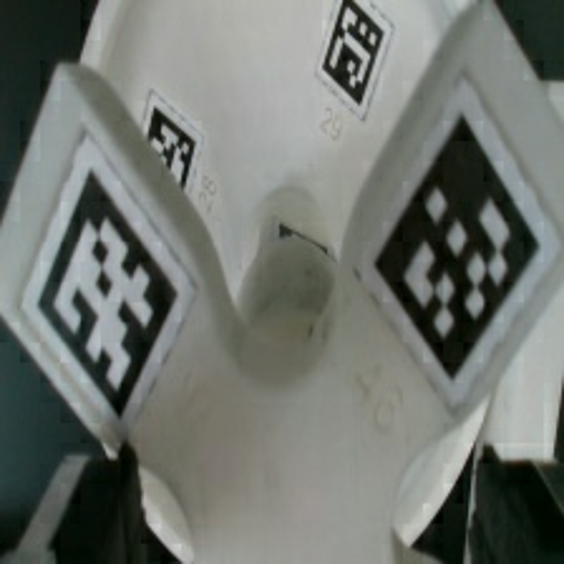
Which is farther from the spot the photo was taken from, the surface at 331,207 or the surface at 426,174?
The surface at 331,207, by depth.
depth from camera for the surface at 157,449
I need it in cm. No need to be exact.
Roughly 7 cm from the viewpoint.
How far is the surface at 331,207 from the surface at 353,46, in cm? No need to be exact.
Estimated: 4 cm.
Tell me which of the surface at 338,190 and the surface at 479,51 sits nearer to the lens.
Looks like the surface at 479,51.
